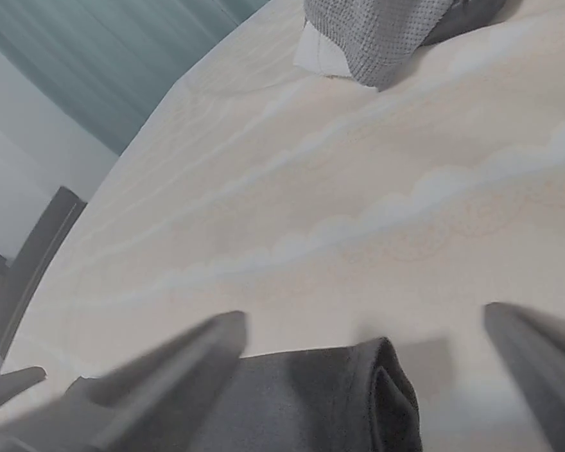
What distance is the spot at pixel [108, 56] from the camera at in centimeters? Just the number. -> 180.6
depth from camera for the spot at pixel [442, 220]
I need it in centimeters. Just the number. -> 11.3
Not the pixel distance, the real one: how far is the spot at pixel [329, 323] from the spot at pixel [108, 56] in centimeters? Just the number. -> 225.9
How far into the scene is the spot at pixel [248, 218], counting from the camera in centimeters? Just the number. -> 22.0
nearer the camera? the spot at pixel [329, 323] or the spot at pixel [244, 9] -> spot at pixel [329, 323]
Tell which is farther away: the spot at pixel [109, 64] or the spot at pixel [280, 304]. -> spot at pixel [109, 64]
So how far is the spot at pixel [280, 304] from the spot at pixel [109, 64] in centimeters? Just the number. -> 225.4
